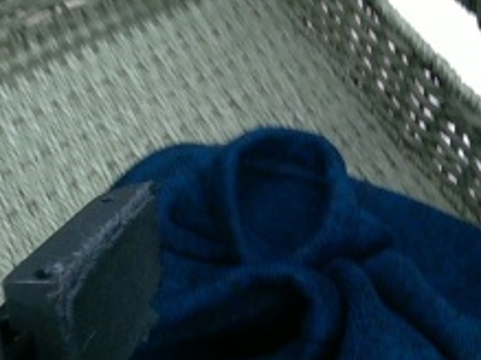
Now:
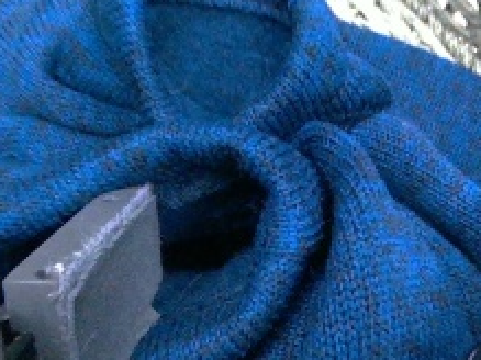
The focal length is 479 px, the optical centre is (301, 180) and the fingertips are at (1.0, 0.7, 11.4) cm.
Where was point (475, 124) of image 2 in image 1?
[460, 257]
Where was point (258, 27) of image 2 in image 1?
[305, 187]
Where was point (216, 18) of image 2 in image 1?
[278, 181]
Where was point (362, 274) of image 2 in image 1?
[360, 355]
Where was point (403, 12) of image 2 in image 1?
[411, 170]
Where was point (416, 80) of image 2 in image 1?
[416, 225]
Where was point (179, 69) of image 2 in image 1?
[253, 216]
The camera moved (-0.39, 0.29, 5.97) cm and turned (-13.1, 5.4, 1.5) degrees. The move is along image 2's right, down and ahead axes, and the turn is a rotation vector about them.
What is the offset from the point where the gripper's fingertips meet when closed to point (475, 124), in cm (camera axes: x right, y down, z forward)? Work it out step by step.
Same point in image 1: (460, 257)
Lens distortion: small
With the camera's turn undone = (460, 257) rotated by (13.1, -5.4, -1.5) degrees = (410, 143)
Disparity in x = 410 - 475 = -65 px
Pixels from centre = 410 - 301 = 109 px
Depth = (focal length * move right - pixels from centre * move ahead) / disparity = (479 * (-0.39) - 109 * 5.97) / (-65) = (-186.81 - 650.73) / (-65) = -837.54 / (-65) = 12.9 cm
Right of the camera = (x - centre x) * depth / focal length = (475 - 301) * 12.9 / 479 = 4.7 cm
Down from the camera = (y - centre y) * depth / focal length = (124 - 180) * 12.9 / 479 = -1.5 cm
From the fingertips = (right, down, depth) - fingertips = (4.7, -1.5, 12.9) - (1.0, 0.7, 11.4) = (3.7, -2.2, 1.5) cm
If I closed now, would that point be between the fingertips? no
